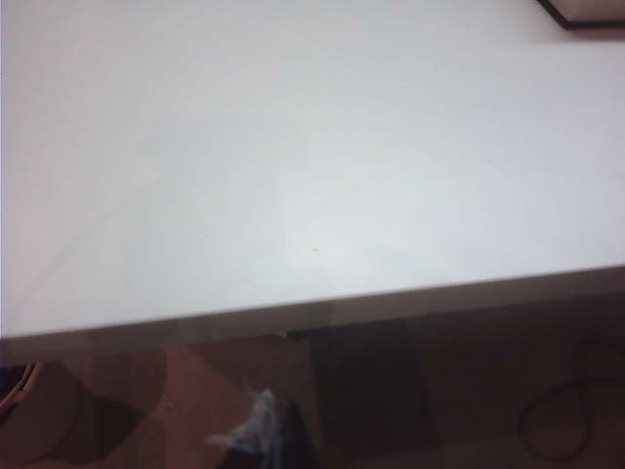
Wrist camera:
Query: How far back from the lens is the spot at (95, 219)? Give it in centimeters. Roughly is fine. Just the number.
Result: 20
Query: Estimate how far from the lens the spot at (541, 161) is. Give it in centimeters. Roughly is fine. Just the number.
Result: 23
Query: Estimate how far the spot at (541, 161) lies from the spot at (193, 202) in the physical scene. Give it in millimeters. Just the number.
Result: 179
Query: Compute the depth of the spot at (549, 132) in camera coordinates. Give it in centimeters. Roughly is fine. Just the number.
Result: 25
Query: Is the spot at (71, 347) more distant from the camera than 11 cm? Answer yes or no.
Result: Yes.
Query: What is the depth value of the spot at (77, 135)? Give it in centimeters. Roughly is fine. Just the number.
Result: 24
